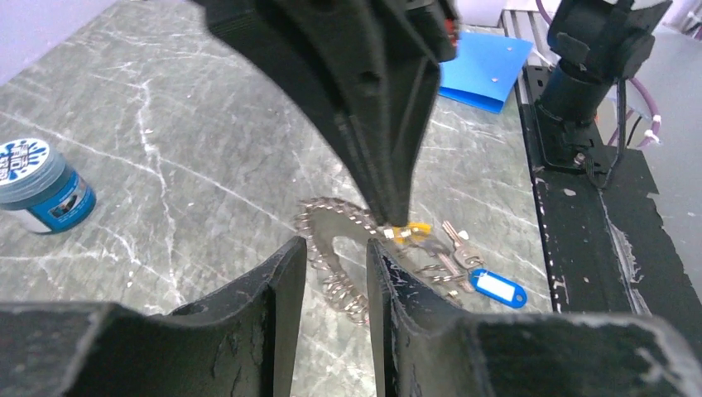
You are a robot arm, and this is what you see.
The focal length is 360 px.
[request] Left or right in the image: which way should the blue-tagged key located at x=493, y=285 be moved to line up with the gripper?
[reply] left
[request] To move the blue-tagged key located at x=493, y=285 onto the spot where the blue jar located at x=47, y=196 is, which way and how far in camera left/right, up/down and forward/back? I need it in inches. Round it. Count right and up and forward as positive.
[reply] [-15, 3, 0]
